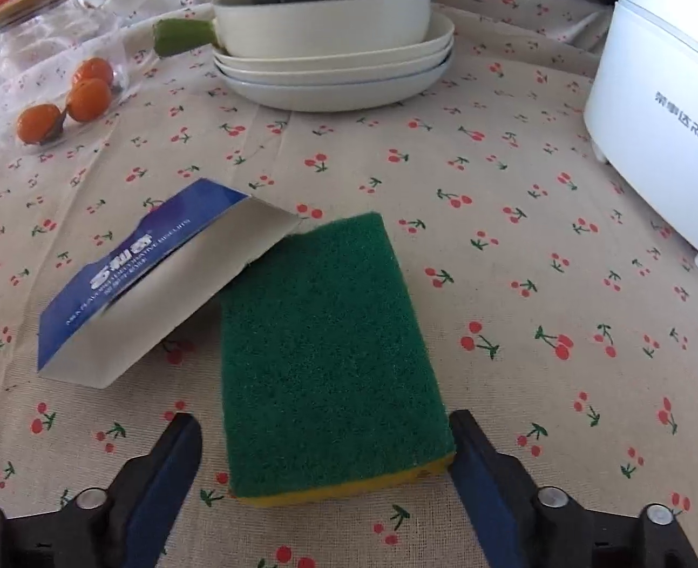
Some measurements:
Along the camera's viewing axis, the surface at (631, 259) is 17.8 cm out.
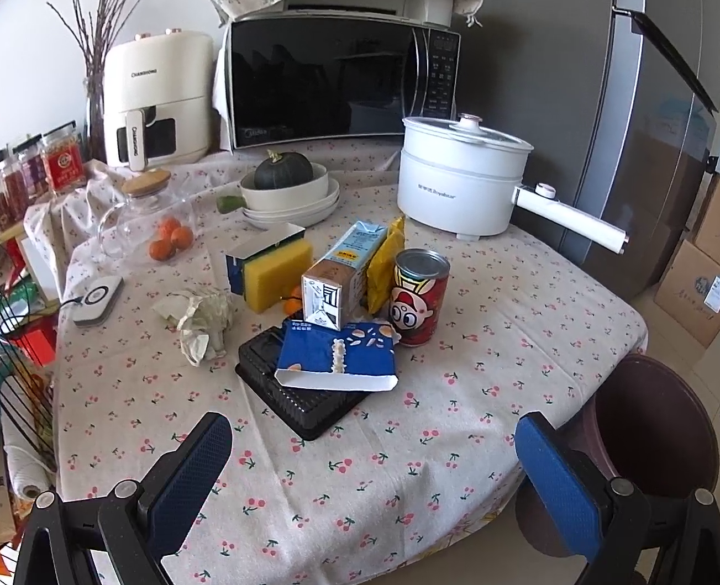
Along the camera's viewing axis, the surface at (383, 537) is 21.2 cm out.
